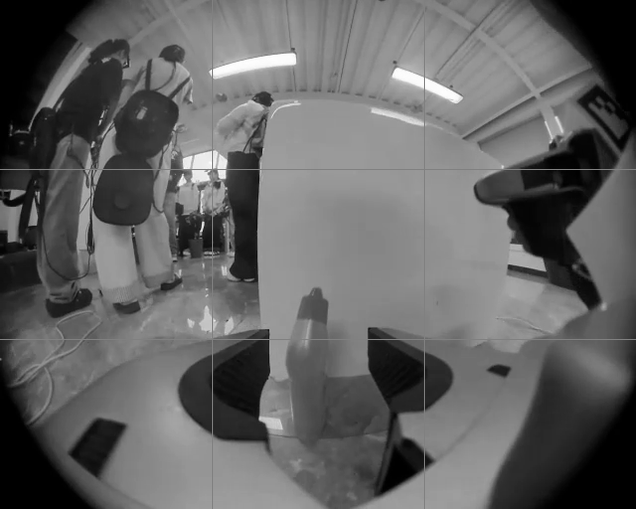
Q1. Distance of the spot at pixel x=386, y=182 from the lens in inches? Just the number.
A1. 9.5

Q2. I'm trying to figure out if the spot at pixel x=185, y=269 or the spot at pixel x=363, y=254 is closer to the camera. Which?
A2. spot at pixel x=363, y=254

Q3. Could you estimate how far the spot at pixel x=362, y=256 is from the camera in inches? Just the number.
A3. 9.9

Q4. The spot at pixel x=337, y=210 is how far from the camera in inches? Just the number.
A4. 9.5

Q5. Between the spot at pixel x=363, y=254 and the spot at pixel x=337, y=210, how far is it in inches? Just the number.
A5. 3.4

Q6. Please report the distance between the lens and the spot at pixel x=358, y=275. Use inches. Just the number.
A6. 10.0

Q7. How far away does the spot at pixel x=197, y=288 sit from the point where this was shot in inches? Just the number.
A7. 30.8

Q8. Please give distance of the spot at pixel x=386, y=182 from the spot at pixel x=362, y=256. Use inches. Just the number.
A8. 5.6

